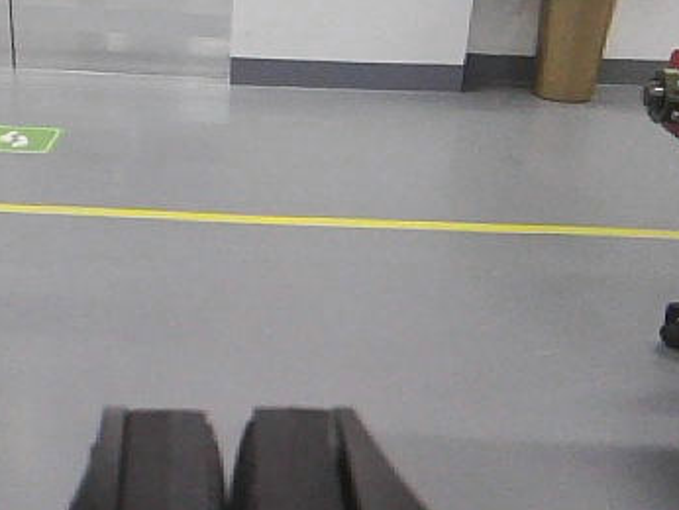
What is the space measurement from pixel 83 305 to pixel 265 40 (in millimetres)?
2039

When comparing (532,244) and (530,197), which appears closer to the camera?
(532,244)

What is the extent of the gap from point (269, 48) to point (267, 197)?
129.3 cm

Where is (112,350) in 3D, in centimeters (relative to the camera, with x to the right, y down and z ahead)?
(-44.9, 19.1, 190.0)

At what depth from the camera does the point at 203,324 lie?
203.0 cm

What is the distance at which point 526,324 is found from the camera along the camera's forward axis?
7.064ft

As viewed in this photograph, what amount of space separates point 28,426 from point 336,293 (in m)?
0.81

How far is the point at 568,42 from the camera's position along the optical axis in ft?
12.70

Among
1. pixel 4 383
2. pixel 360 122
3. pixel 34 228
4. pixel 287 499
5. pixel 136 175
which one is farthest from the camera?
pixel 360 122

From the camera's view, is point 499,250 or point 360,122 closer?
point 499,250

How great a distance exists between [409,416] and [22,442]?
0.68 m

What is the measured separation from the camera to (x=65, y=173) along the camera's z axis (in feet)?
9.16

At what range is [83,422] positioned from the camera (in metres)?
1.67

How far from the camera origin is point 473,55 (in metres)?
4.10

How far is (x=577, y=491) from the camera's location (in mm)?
1640

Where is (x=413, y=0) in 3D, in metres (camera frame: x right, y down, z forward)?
(0.287, -1.000, 3.829)

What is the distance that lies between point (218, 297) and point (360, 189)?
32.61 inches

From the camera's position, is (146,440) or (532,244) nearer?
(146,440)

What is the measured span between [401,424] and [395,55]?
7.928 feet

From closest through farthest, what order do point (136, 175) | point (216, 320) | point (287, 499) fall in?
1. point (287, 499)
2. point (216, 320)
3. point (136, 175)

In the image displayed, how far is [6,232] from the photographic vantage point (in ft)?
7.82

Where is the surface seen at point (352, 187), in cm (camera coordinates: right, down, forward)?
(3.8, -19.9, 286.4)

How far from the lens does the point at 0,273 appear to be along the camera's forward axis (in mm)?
2167
